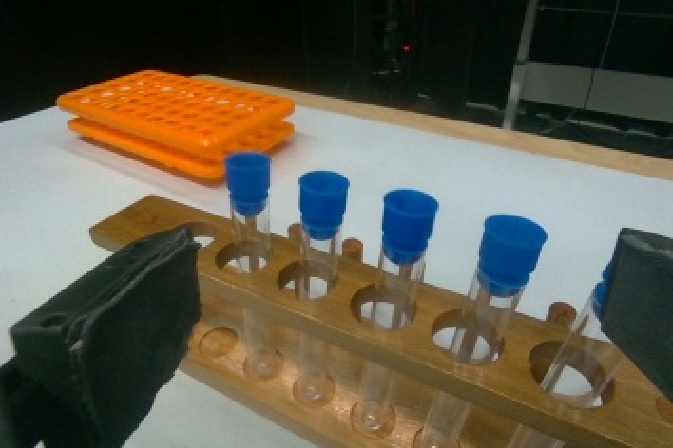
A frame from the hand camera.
In the image, should the tube at (516, 238) move up or down to reach the wooden rack at (635, 422)?

down

in the frame, does the tube at (516, 238) sit left or right of the blue cap at (326, 186)?

right

Which way across the photo must the orange rack at (177, 120) be dragged so that it reaches the tube at (516, 238)? Answer right or left.

right

Toward the tube at (516, 238): must the wooden rack at (635, 422) shift left or right in the frame?

left

depth relative to the camera, the tube at (516, 238) vs the orange rack at (177, 120): farther or closer?

closer

would the wooden rack at (635, 422) travel farther from the camera or closer to it on its way to the orange rack at (177, 120)?

farther

In the wrist camera image, which vertical direction is the wooden rack at (635, 422) from the blue cap at (326, 186)? Reply with down or up.

down

